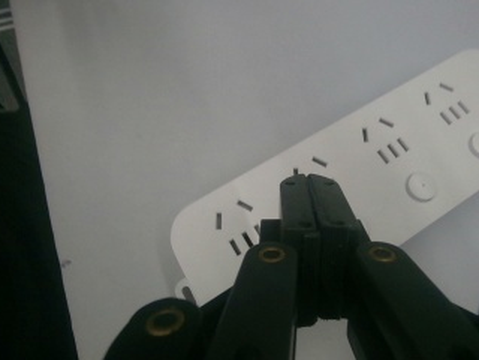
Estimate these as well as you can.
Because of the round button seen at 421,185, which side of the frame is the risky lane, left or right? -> Right.
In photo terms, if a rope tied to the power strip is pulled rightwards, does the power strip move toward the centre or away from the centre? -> Away from the centre.
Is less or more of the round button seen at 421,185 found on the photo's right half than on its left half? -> More.
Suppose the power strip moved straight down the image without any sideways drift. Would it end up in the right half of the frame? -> Yes.
